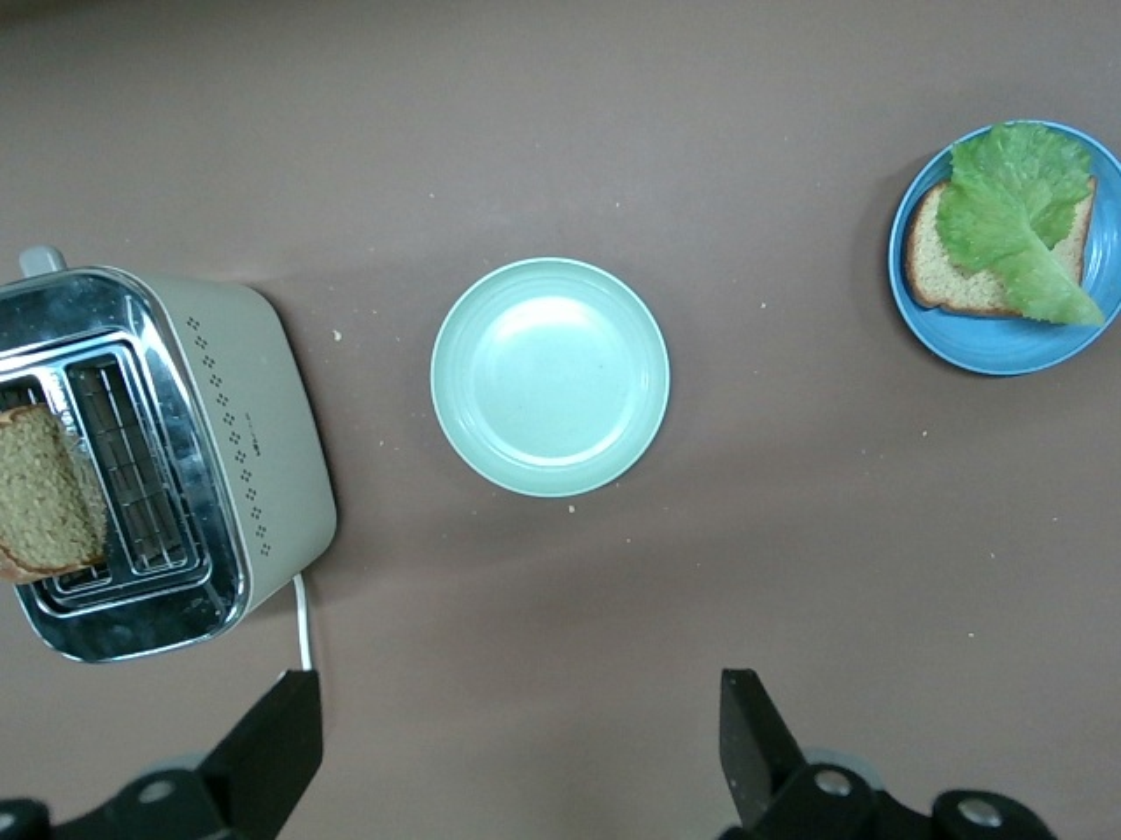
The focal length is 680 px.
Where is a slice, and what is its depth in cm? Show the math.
Pixel: (53, 506)
Edges: (53, 415), (53, 574)
Size in the image = 574 - 415 = 159 px
Physical size ~ 9.9 cm
Distance = focal length * physical size / size in the image = 680 * 9.9 / 159 = 42.3 cm
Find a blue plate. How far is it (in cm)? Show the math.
Pixel: (550, 359)
Edges: (549, 258), (549, 496)
Size in the image = 496 - 258 = 238 px
Physical size ~ 20.0 cm
Distance = focal length * physical size / size in the image = 680 * 20.0 / 238 = 57.1 cm
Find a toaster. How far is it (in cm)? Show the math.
Pixel: (169, 377)
Edges: (152, 274), (183, 644)
Size in the image = sqrt((183 - 152)**2 + (644 - 274)**2) = 371 px
Physical size ~ 23.9 cm
Distance = focal length * physical size / size in the image = 680 * 23.9 / 371 = 43.8 cm
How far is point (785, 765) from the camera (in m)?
0.113
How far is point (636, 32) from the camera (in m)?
0.544
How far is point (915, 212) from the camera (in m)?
0.544
